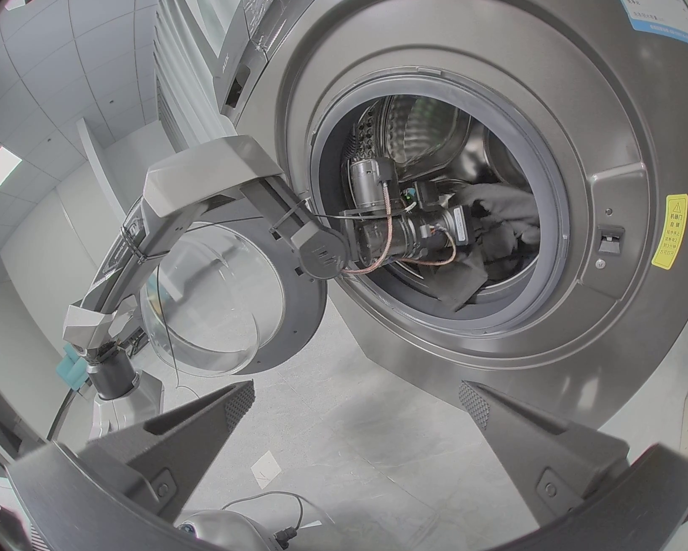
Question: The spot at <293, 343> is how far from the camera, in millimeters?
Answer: 460

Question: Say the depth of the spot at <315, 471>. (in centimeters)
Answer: 43.9

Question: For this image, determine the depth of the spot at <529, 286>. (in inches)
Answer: 6.4

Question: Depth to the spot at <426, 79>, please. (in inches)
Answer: 4.6

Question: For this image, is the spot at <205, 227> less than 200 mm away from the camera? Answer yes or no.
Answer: No.

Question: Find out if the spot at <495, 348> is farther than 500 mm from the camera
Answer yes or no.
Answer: No.

